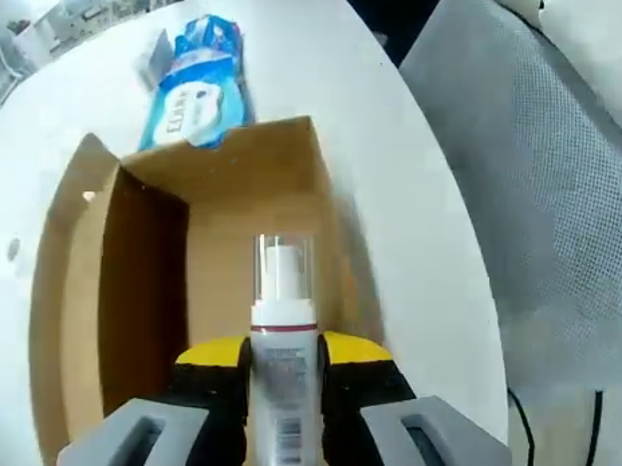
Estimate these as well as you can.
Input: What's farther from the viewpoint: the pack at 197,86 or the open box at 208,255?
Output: pack
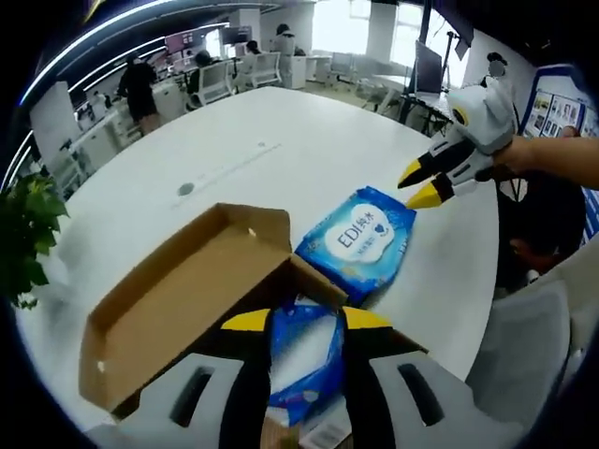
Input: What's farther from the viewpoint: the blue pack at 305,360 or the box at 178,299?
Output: box
